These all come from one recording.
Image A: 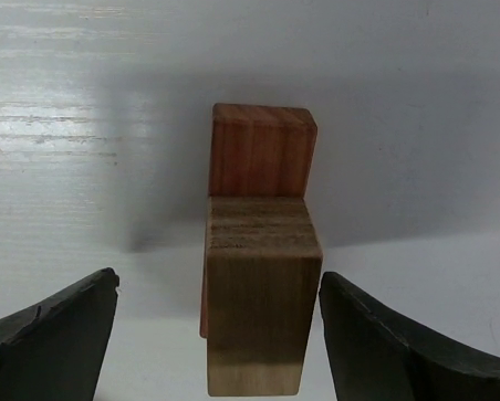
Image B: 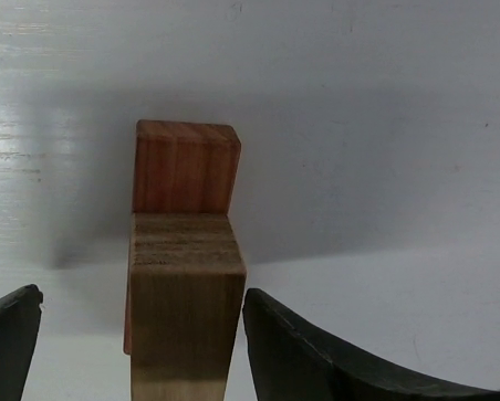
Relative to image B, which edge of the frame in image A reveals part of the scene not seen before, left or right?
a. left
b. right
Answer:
a
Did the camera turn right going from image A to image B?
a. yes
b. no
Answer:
a
